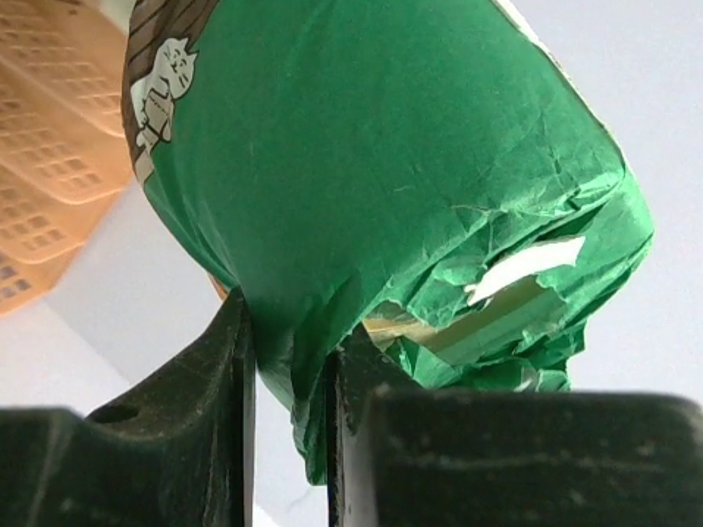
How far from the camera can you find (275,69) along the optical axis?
12.8 centimetres

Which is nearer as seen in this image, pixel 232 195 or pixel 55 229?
pixel 232 195

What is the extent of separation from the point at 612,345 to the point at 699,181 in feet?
0.48

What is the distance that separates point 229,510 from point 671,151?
1.510 feet

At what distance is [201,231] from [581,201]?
0.274 feet

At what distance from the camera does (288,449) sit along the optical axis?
59.4cm

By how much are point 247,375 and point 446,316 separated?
5.4cm

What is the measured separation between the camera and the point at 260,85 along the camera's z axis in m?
0.13

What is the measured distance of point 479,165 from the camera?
0.11 metres

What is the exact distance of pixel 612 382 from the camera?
502 millimetres

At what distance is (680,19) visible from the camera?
1.352 feet

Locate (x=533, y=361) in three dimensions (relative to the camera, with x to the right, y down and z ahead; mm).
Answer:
(49, 26, 160)

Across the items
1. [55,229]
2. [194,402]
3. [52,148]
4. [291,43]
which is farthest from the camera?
[55,229]

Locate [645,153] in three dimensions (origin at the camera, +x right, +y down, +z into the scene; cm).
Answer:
(22.3, -8.4, 44.4)

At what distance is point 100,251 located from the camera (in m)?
0.59

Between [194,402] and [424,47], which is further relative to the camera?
[424,47]

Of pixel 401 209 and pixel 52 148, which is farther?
pixel 52 148

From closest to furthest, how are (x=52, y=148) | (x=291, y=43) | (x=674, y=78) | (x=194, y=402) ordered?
(x=194, y=402), (x=291, y=43), (x=674, y=78), (x=52, y=148)

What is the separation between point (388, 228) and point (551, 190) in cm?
3.0

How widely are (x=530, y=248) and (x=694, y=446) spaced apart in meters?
0.09

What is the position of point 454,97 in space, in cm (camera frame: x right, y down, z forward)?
(2.0, -3.3, 11.3)

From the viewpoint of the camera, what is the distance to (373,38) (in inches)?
4.83

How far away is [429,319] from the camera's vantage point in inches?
4.87
